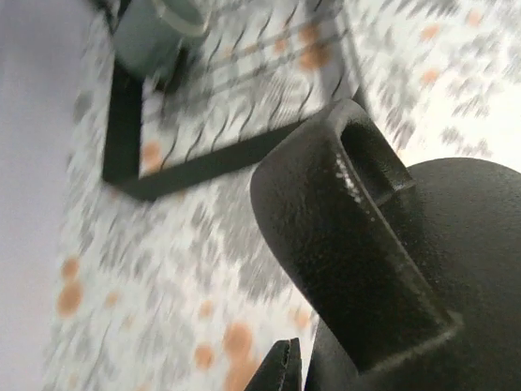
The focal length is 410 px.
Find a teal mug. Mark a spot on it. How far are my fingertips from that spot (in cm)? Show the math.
Where the fingertips would meet: at (321, 363), depth ≈ 9.5 cm
Teal mug: at (161, 29), depth ≈ 44.7 cm
Forward = object depth - fingertip depth = 44.7 - 9.5 = 35.2 cm
Right of the fingertips ≈ -17.0 cm
Down from the fingertips ≈ -24.2 cm
Straight-line distance = √(forward² + right² + down²) = √(35.2² + (-17.0)² + (-24.2)²) = 46.0 cm
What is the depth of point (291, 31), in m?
0.505
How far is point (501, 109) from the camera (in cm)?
37.0
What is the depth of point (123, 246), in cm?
48.2
